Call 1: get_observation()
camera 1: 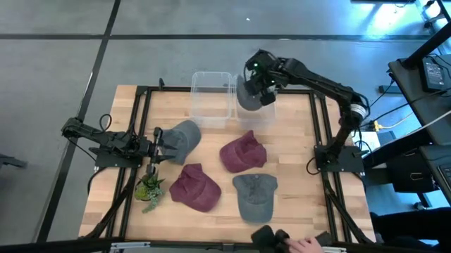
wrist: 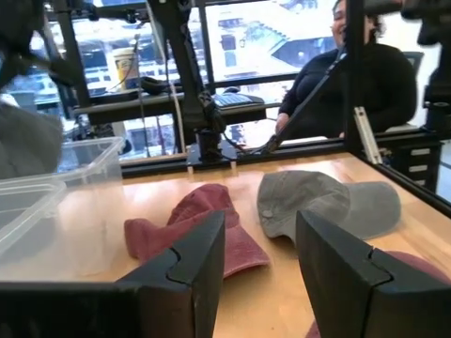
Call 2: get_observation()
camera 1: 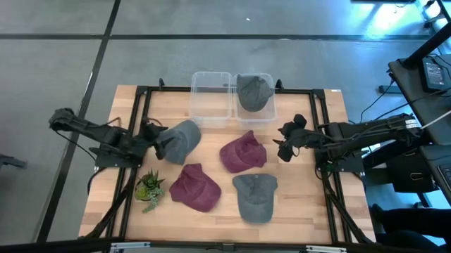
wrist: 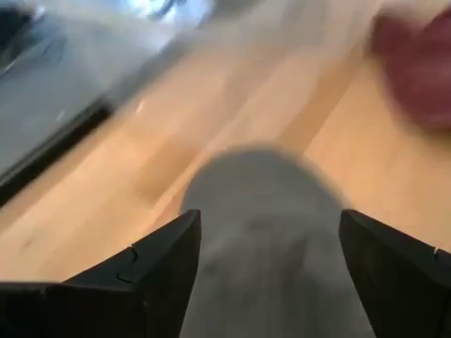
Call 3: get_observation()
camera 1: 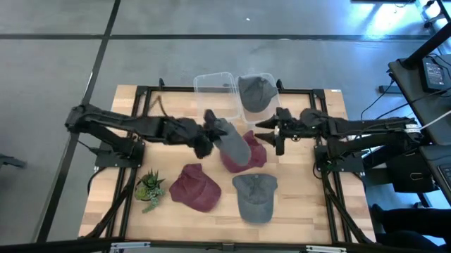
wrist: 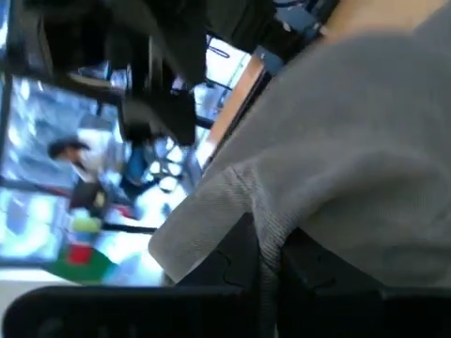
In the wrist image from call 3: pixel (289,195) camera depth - 0.094 meters
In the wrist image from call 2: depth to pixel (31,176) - 0.327 meters
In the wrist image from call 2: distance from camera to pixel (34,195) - 0.308 meters
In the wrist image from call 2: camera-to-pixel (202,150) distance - 0.310 meters
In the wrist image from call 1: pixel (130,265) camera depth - 0.418 meters
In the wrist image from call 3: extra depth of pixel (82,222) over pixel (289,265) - 2.322 meters
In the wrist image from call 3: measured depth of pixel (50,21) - 0.210 meters
